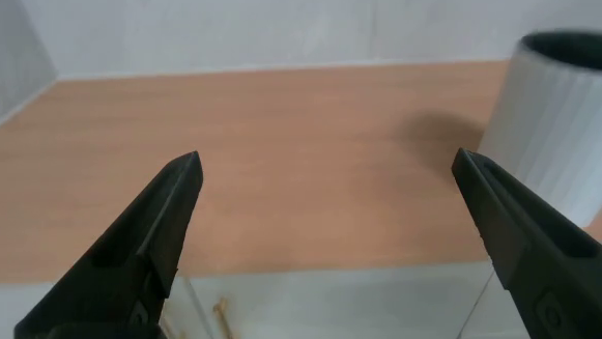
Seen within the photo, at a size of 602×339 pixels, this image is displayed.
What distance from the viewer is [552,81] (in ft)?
1.073

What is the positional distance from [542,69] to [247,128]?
45.2 cm

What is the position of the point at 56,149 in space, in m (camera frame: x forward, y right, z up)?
(0.589, -0.425, 0.034)

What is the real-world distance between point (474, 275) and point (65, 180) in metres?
0.610

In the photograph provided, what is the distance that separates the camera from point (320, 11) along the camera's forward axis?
788 millimetres

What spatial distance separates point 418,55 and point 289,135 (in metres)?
0.470

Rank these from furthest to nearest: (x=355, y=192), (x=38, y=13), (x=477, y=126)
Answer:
(x=38, y=13) > (x=477, y=126) > (x=355, y=192)

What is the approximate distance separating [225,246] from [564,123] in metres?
0.390

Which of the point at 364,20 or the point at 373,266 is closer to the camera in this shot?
the point at 373,266

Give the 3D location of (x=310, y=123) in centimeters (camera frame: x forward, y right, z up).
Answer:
(63.9, 1.9, 8.6)

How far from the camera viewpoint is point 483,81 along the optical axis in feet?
2.552

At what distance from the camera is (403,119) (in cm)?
64.4

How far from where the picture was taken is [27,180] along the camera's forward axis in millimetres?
524

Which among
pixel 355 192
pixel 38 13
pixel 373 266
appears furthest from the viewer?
pixel 38 13

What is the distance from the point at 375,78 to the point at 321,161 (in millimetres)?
364

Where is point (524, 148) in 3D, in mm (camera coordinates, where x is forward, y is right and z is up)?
(371, 251, 23)

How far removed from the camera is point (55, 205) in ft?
1.563

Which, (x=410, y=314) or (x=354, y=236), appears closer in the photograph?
(x=354, y=236)

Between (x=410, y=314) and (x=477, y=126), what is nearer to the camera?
(x=410, y=314)

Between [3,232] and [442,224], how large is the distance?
22.53 inches

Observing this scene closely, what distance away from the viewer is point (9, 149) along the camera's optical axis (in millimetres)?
598

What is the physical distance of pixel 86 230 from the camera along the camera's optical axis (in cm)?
43.6

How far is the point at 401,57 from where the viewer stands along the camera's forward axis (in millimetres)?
866
